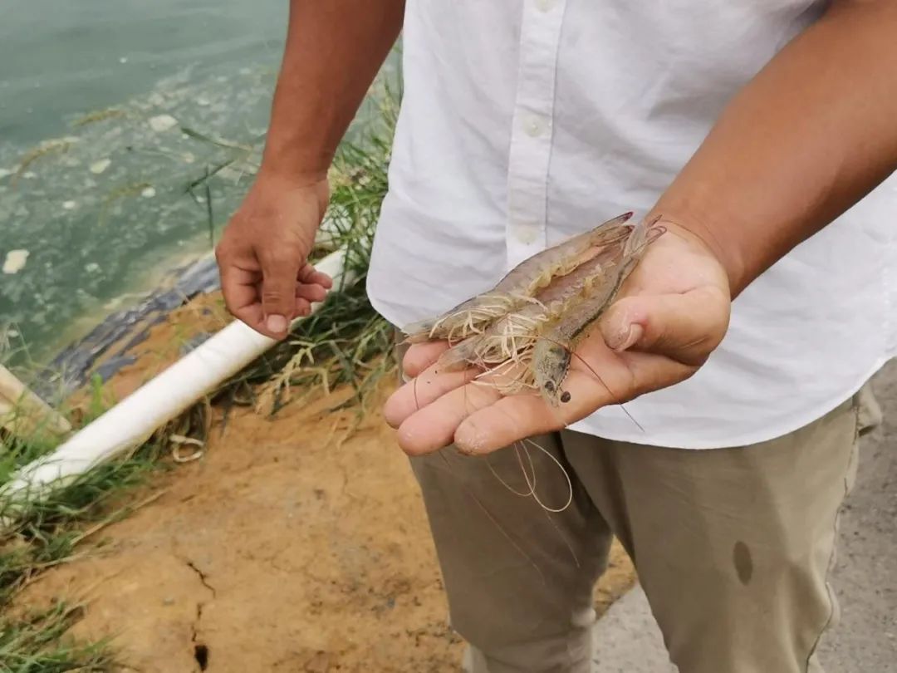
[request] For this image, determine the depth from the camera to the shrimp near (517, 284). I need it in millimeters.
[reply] 642 mm.
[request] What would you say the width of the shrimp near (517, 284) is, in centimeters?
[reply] 1.7 cm.
